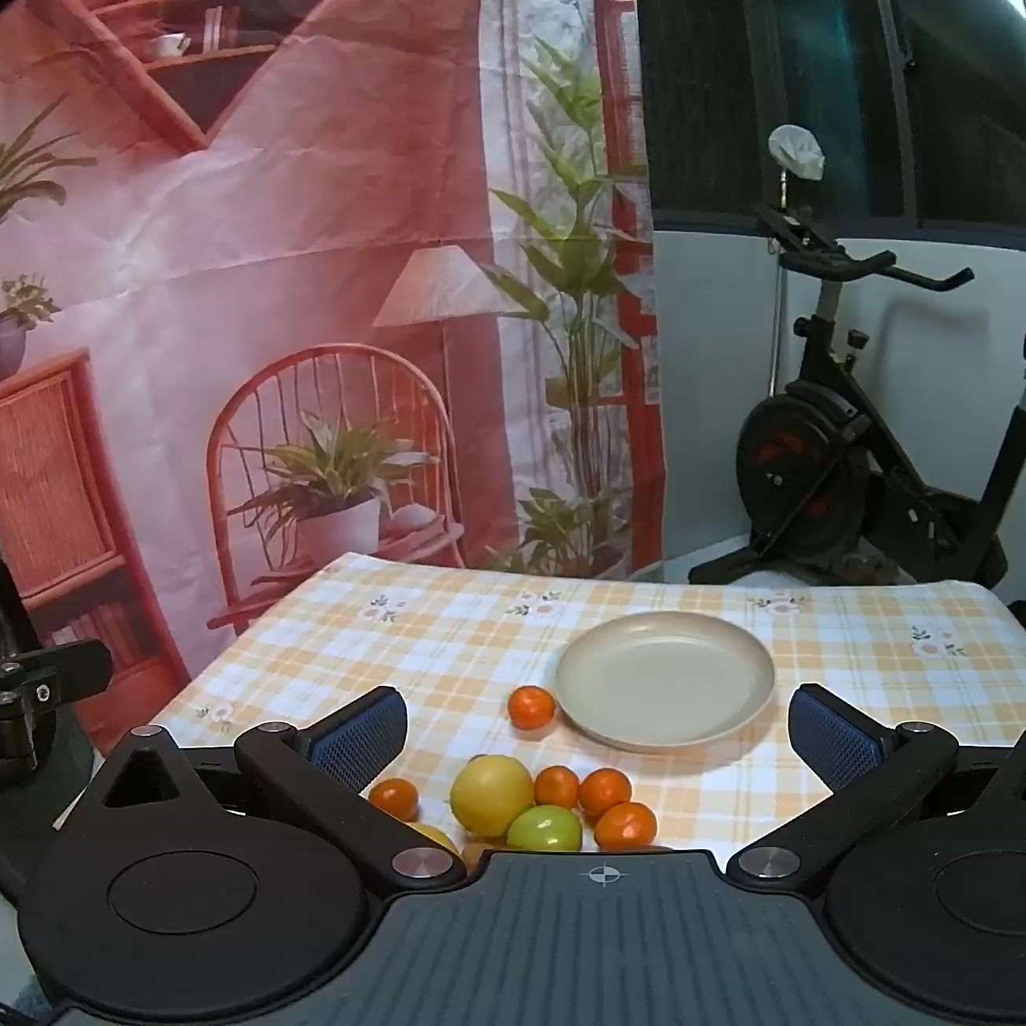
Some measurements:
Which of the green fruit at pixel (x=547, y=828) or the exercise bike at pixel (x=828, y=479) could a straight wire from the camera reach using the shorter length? The green fruit
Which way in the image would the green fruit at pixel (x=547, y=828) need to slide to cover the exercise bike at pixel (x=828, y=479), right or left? Right
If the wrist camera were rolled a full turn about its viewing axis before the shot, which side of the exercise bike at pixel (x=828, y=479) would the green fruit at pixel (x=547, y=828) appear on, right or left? Left
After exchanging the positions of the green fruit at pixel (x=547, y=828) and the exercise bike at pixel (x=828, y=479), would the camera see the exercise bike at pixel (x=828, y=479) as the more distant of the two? No
